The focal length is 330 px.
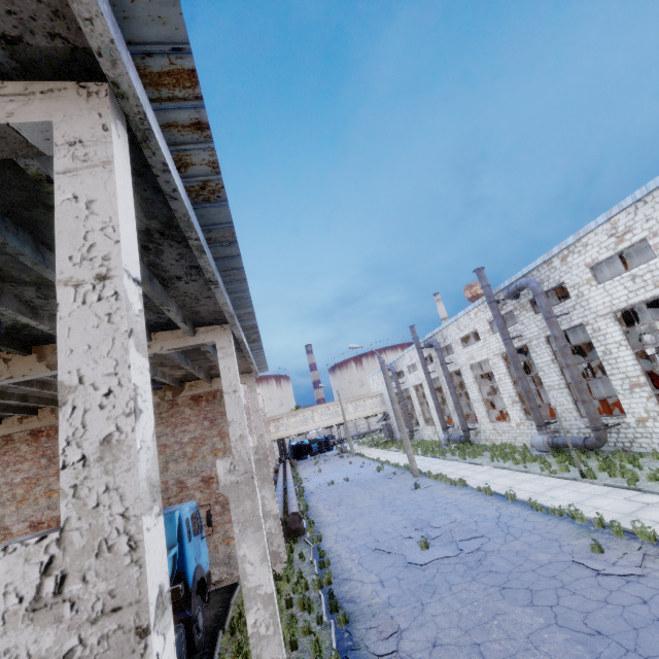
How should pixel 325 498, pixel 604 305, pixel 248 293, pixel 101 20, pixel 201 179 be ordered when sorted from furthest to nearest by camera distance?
1. pixel 325 498
2. pixel 604 305
3. pixel 248 293
4. pixel 201 179
5. pixel 101 20

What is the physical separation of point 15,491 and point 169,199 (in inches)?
640

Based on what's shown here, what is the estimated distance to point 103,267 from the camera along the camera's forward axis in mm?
2121

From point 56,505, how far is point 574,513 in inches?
756

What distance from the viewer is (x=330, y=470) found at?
37.2 metres

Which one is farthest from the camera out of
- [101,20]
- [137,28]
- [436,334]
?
[436,334]

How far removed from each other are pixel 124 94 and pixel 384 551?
14.6 metres

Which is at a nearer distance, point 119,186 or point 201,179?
point 119,186

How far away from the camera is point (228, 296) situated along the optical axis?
6.80 m

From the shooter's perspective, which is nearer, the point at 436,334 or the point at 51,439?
the point at 51,439

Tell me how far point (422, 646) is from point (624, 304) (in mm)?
17068

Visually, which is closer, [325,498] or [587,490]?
[587,490]

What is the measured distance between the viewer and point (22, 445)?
13.5 m

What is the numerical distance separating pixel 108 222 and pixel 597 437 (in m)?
22.5

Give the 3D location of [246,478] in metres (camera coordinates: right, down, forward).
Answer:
(-1.83, 3.28, 7.26)

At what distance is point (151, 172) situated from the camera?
139 inches

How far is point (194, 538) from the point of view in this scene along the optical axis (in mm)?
10055

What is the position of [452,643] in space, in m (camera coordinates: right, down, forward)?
(2.65, 6.76, 7.11)

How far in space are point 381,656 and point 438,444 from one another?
29.7 m

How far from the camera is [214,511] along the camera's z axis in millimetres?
13711

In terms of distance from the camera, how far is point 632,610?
6.78 m

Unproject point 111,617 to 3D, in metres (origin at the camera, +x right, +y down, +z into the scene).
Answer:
(-1.06, 1.40, 1.61)

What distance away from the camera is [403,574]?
1049 cm
